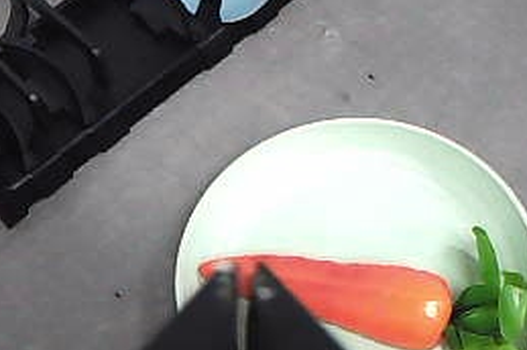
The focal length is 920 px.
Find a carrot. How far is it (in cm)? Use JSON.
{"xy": [393, 304], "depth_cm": 46.9}
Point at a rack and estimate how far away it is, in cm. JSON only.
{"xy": [31, 104], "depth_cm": 56.6}
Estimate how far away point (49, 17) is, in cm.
59.5
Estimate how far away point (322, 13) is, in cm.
65.1
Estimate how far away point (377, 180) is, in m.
0.552
